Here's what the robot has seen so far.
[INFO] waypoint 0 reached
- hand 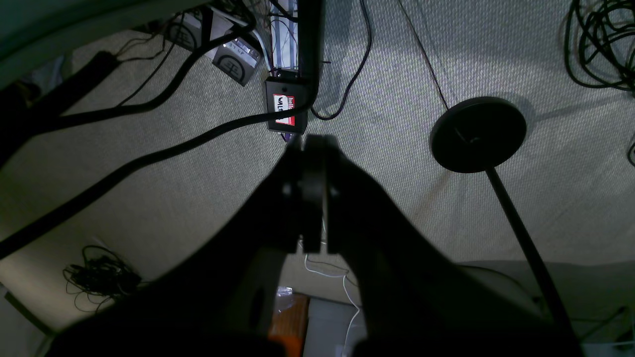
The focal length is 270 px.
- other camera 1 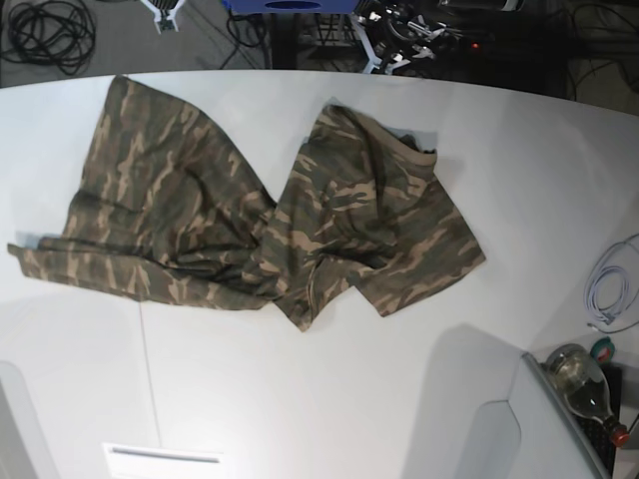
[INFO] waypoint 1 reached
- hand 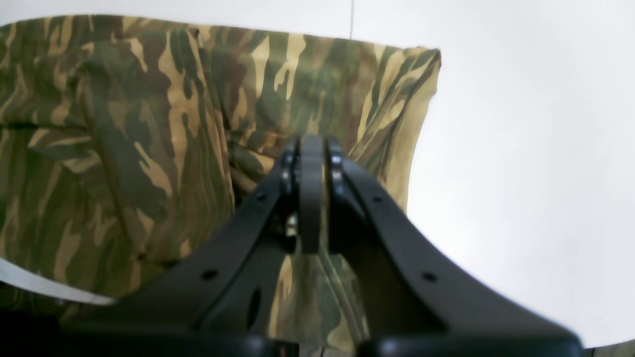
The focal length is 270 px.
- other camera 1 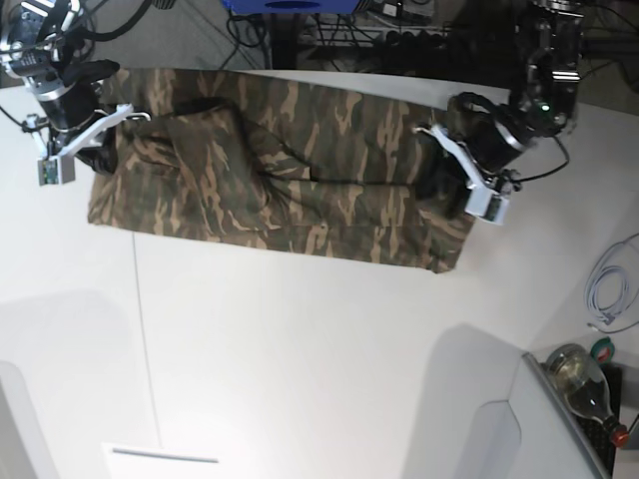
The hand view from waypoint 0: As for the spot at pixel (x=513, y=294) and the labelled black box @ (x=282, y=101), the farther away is the spot at pixel (x=513, y=294).
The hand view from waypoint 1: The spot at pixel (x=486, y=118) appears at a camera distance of 20.5 centimeters.
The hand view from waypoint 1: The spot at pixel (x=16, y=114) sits 21.4 centimeters from the camera.
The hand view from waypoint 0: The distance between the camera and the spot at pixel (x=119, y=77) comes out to 73.1 centimeters.
